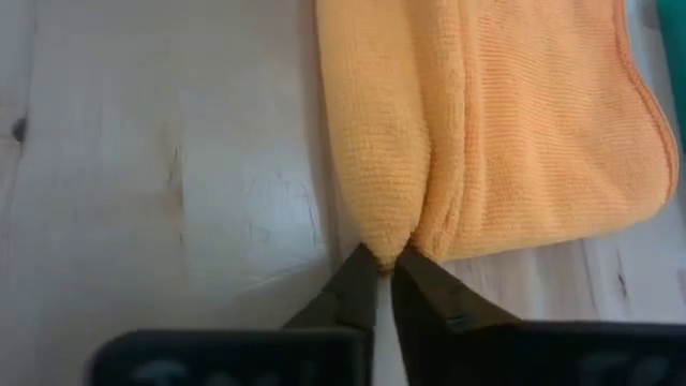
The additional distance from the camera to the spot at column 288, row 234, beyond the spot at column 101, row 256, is 0.8 inches.
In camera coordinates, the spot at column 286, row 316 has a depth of 3.4 inches.
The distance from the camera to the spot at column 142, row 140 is 3.0 inches.
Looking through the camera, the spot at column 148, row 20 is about 3.2 inches away.
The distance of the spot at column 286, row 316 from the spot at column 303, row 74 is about 2.5 inches.
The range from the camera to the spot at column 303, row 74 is 3.8 inches.
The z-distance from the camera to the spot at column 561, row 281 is 5.0 inches.
